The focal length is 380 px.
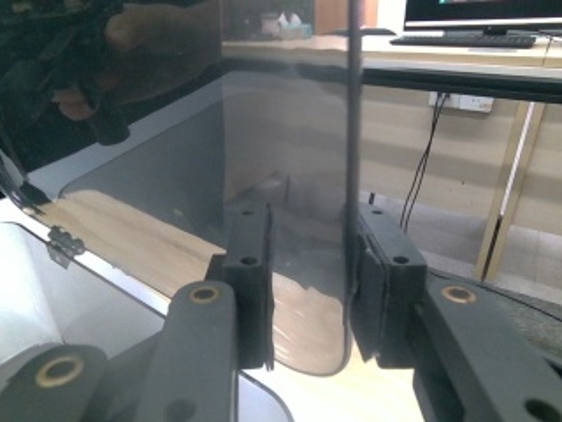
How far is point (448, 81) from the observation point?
2.585ft

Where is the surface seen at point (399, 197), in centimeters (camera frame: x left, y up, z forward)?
(-41.9, 4.6, 135.4)

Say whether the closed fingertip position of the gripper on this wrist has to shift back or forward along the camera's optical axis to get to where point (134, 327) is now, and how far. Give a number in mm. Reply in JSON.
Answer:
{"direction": "forward", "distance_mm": 72}

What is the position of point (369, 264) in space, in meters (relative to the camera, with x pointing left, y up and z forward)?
(-0.019, -0.012, 0.084)

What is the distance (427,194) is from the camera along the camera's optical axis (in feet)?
4.240

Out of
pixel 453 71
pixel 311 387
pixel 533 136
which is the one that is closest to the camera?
pixel 311 387

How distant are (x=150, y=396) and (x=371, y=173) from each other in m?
1.385

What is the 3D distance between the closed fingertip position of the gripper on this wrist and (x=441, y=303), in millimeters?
50

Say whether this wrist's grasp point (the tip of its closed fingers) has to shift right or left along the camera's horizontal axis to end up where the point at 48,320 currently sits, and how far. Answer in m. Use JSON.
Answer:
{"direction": "left", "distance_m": 0.172}

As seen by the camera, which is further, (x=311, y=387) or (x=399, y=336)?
(x=311, y=387)

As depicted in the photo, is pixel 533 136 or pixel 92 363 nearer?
pixel 92 363

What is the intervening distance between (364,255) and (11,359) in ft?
0.919

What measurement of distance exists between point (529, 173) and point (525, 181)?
29 millimetres

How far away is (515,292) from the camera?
1.285 metres

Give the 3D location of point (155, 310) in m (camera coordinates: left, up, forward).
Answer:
(0.055, -0.044, 0.167)

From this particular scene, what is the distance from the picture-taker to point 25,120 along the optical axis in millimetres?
200

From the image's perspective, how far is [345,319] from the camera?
0.317 ft

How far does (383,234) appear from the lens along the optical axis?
0.289 ft

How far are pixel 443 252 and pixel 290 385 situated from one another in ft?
4.479

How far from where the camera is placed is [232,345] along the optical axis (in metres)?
0.058

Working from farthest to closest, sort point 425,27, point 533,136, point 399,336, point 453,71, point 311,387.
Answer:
point 425,27 → point 533,136 → point 453,71 → point 311,387 → point 399,336

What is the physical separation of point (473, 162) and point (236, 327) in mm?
1268

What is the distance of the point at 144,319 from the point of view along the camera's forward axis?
17.2cm

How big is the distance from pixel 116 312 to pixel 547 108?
1.192 metres

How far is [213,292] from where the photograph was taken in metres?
0.071

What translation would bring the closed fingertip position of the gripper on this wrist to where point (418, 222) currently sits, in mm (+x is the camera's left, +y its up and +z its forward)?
(-583, -43, 1528)

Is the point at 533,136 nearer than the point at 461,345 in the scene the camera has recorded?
No
